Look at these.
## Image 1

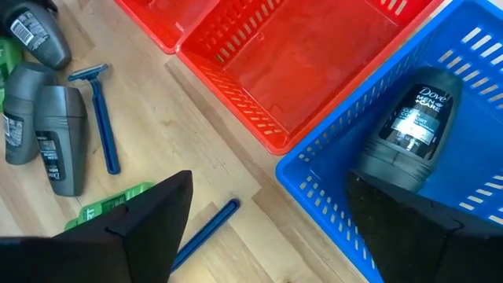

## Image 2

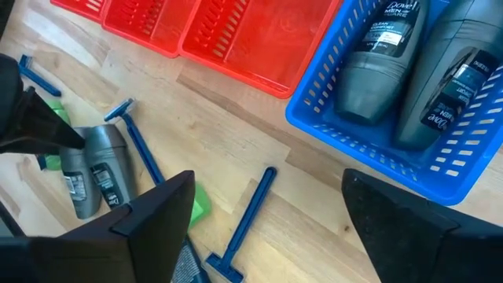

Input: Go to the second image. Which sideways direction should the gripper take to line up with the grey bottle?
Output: Left.
